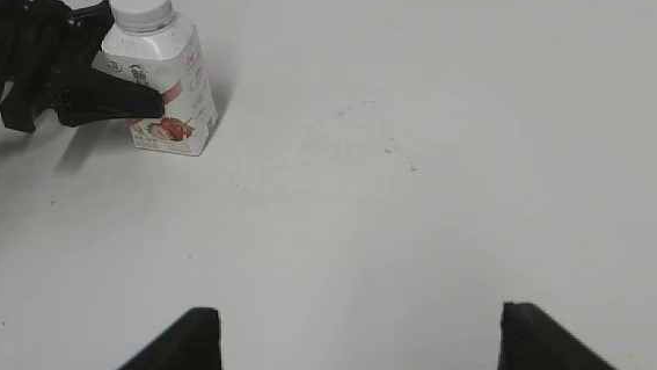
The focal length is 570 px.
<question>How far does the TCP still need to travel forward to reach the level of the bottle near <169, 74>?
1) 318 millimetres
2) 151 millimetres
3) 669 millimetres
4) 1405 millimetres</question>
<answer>1</answer>
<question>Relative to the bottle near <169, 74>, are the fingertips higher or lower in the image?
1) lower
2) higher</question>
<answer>1</answer>
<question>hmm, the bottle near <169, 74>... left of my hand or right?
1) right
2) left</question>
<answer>2</answer>
